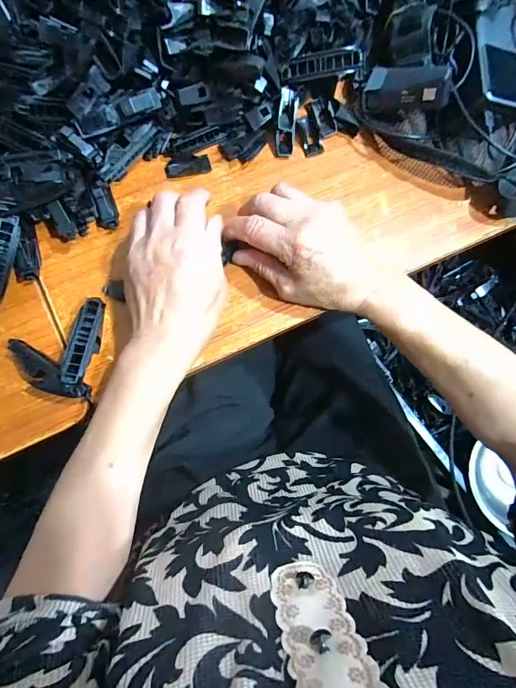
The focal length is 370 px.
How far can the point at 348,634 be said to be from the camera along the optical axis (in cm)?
19.1

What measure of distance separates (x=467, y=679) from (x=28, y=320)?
0.383 m

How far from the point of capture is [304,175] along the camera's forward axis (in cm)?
37.2

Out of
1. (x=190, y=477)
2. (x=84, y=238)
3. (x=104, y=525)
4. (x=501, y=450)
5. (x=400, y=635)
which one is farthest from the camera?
(x=190, y=477)

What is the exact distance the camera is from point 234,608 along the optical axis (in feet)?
0.690

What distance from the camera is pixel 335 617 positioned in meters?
0.202

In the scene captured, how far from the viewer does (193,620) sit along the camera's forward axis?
0.684ft

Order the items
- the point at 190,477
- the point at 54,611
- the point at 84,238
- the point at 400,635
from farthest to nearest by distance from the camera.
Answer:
the point at 190,477
the point at 84,238
the point at 54,611
the point at 400,635

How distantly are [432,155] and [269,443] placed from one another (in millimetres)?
360

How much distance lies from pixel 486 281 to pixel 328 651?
68.8 cm

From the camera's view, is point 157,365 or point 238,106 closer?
point 157,365

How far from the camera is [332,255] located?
0.980 ft

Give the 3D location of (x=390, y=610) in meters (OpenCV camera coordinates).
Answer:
(0.072, 0.145, 0.201)

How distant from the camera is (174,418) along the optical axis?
1.398ft

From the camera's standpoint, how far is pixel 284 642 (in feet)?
0.638

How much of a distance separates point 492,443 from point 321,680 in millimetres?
232

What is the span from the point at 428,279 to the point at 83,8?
0.631 metres

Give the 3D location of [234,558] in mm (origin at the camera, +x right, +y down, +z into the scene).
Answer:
(-15, 140, 240)

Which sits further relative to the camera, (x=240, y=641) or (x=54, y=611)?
(x=54, y=611)

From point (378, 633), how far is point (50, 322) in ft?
1.083

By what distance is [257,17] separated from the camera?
330mm

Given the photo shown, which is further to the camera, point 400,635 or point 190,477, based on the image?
point 190,477

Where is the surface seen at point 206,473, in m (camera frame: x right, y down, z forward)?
(-0.060, 0.151, 0.429)
